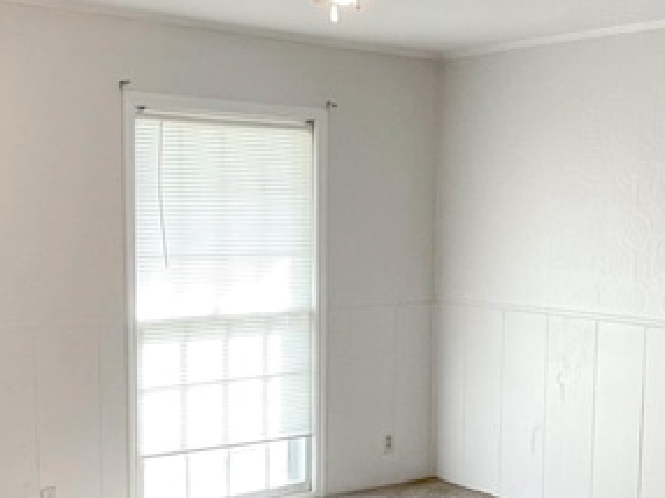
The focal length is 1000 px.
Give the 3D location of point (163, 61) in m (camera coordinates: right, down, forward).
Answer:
(-0.79, -0.88, 4.91)

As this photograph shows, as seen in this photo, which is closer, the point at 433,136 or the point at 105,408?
the point at 105,408

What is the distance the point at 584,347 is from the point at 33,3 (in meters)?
3.04

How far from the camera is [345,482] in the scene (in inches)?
221

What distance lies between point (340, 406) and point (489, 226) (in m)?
1.30

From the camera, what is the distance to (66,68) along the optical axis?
15.3 ft

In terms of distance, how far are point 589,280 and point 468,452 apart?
1370 millimetres

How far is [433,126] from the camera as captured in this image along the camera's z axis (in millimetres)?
5892

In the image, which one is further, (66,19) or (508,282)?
(508,282)

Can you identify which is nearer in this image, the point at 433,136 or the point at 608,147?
the point at 608,147

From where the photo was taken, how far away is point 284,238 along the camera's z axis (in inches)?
211

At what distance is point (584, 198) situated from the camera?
504 cm

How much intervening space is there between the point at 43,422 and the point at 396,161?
2383 mm

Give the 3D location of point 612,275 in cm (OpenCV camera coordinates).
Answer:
(139, 13, 490)

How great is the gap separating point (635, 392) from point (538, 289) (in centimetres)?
82

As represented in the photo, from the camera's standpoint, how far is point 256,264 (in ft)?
17.3

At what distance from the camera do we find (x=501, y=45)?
5.45m

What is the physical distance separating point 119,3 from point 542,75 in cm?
214

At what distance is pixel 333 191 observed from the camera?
5494 millimetres

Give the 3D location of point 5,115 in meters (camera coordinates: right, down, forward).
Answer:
(-1.39, -0.56, 4.51)

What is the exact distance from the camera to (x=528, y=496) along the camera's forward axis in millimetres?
5357
